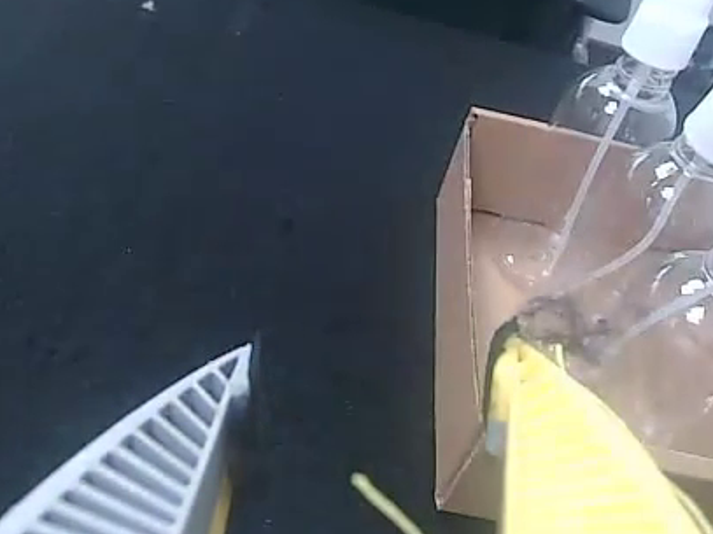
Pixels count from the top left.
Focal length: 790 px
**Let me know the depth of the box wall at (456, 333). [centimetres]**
28.2

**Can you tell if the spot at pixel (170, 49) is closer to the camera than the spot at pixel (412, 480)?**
No

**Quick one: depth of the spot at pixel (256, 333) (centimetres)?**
30.1

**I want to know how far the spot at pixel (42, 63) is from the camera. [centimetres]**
37.1

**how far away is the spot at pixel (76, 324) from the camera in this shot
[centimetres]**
28.5

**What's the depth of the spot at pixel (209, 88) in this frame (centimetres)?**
38.6

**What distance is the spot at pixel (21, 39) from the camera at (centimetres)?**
37.9

